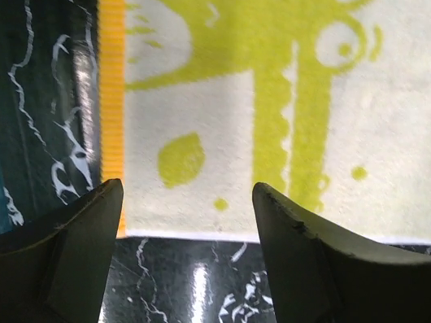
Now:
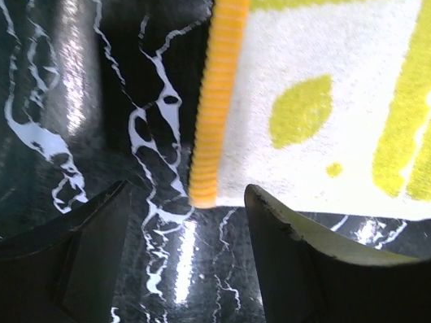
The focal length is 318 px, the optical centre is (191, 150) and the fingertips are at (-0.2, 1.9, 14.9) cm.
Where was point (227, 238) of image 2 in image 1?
[145, 264]
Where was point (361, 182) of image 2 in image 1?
[247, 214]
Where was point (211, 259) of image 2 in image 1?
[135, 284]
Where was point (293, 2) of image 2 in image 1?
[155, 84]
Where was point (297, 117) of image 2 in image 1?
[179, 164]
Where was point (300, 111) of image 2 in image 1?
[180, 159]
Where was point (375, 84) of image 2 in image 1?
[235, 136]
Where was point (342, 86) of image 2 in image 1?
[209, 139]
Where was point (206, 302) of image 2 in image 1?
out of view
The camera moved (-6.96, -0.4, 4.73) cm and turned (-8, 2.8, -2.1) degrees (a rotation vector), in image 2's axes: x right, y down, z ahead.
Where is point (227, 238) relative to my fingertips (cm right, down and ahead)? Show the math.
Same point in image 1: (145, 264)
Lens distortion: small
With the camera's turn undone = (145, 264) rotated by (8, -2.8, 2.1) degrees = (128, 215)
Disparity in x = 128 - 227 = -99 px
Pixels from centre = 128 - 191 = -63 px
Depth = (focal length * move right - pixels from centre * move ahead) / disparity = (318 * (-6.96) - (-63) * 4.73) / (-99) = (-2213.28 - (-297.99)) / (-99) = -1915.29 / (-99) = 19.3 cm
Right of the camera = (x - centre x) * depth / focal length = (227 - 191) * 19.3 / 318 = 2.2 cm
Down from the camera = (y - centre y) * depth / focal length = (238 - 150) * 19.3 / 318 = 5.3 cm
From the fingertips = (right, down, depth) - fingertips = (2.2, 5.3, 19.3) - (-0.2, 1.9, 14.9) = (2.4, 3.4, 4.4) cm
Would the fingertips close on that exact spot? no
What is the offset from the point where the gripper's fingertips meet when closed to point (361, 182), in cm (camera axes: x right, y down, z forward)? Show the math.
Same point in image 1: (247, 214)
Lens distortion: small
With the camera's turn undone = (247, 214) rotated by (8, -2.8, 2.1) degrees = (229, 170)
Disparity in x = 229 - 361 = -132 px
Pixels from centre = 229 - 191 = 38 px
Depth = (focal length * move right - pixels from centre * move ahead) / disparity = (318 * (-6.96) - 38 * 4.73) / (-132) = (-2213.28 - 179.74) / (-132) = -2393.02 / (-132) = 18.1 cm
Right of the camera = (x - centre x) * depth / focal length = (361 - 191) * 18.1 / 318 = 9.7 cm
Down from the camera = (y - centre y) * depth / focal length = (182 - 150) * 18.1 / 318 = 1.8 cm
From the fingertips = (right, down, depth) - fingertips = (9.7, 1.8, 18.1) - (-0.2, 1.9, 14.9) = (9.9, -0.1, 3.2) cm
Would the fingertips close on that exact spot? no
